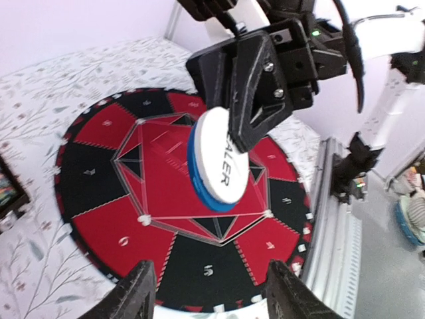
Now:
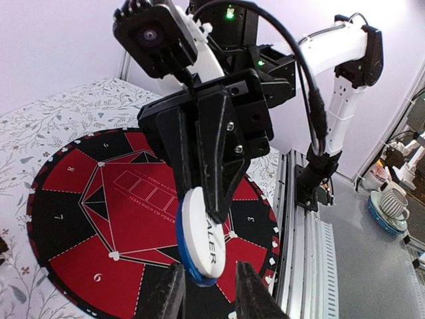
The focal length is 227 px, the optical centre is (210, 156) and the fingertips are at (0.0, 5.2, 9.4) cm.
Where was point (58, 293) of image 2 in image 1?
[78, 253]
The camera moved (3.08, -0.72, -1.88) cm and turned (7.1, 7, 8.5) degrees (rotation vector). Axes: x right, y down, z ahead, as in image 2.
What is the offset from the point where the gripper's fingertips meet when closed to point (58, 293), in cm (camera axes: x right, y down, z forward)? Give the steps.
In image 1: (78, 253)
Lens distortion: too large to triangulate
Estimated depth ≈ 20.6 cm
Right of the camera ≈ -19.4 cm
Down from the camera ≈ 17.4 cm
Offset = (right, down, depth) − fingertips = (-19.4, 17.4, 20.6) − (0.0, 5.2, 9.4) = (-19.4, 12.2, 11.2) cm
Between the fingers? no
